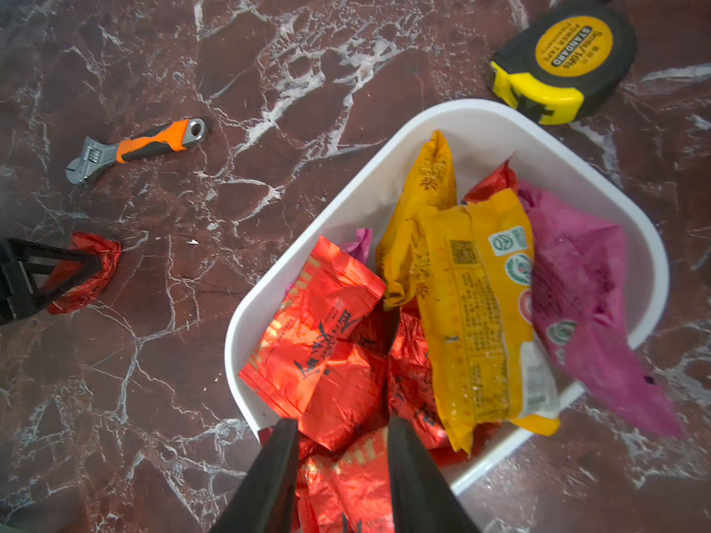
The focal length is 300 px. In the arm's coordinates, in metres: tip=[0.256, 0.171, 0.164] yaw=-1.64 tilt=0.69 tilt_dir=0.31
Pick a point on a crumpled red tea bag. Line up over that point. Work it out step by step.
Crumpled red tea bag: pixel (352, 471)
Where the gripper would land: (384, 379)
Offset right in the picture ≈ -0.013 m
Offset up in the picture ≈ -0.036 m
Picture right, in the arm's axes = (cos(yaw), sin(yaw)) = (cos(-1.64), sin(-1.64)) = (-0.069, -0.998)
Picture up, in the arm's axes = (-sin(yaw), cos(yaw)) = (0.998, -0.069)
Move = offset right * picture right + offset up * picture up = -0.013 * (-0.069, -0.998) + (-0.036) * (0.998, -0.069) = (-0.035, 0.015) m
Target = tip + move = (0.256, 0.171) + (-0.035, 0.015) = (0.221, 0.186) m
Distance to move = sqrt((-0.035)^2 + 0.015^2) = 0.038 m
Lined up already (within 0.02 m)? 0.038 >= 0.02, so no
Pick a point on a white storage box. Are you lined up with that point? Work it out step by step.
White storage box: pixel (475, 110)
Where the gripper would land: (384, 379)
Offset right in the picture ≈ 0.057 m
Offset up in the picture ≈ 0.148 m
Picture right, in the arm's axes = (cos(yaw), sin(yaw)) = (cos(-1.64), sin(-1.64)) = (-0.069, -0.998)
Picture up, in the arm's axes = (-sin(yaw), cos(yaw)) = (0.998, -0.069)
Move = offset right * picture right + offset up * picture up = 0.057 * (-0.069, -0.998) + 0.148 * (0.998, -0.069) = (0.144, -0.067) m
Target = tip + move = (0.256, 0.171) + (0.144, -0.067) = (0.400, 0.104) m
Distance to move = sqrt(0.144^2 + (-0.067)^2) = 0.159 m
Lined up (within 0.02 m)? 0.159 >= 0.02, so no
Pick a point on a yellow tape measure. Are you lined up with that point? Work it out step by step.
Yellow tape measure: pixel (567, 60)
Where the gripper would land: (384, 379)
Offset right in the picture ≈ 0.117 m
Offset up in the picture ≈ 0.189 m
Picture right, in the arm's axes = (cos(yaw), sin(yaw)) = (cos(-1.64), sin(-1.64)) = (-0.069, -0.998)
Picture up, in the arm's axes = (-sin(yaw), cos(yaw)) = (0.998, -0.069)
Move = offset right * picture right + offset up * picture up = 0.117 * (-0.069, -0.998) + 0.189 * (0.998, -0.069) = (0.181, -0.130) m
Target = tip + move = (0.256, 0.171) + (0.181, -0.130) = (0.437, 0.041) m
Distance to move = sqrt(0.181^2 + (-0.130)^2) = 0.223 m
Lined up (within 0.02 m)? 0.223 >= 0.02, so no
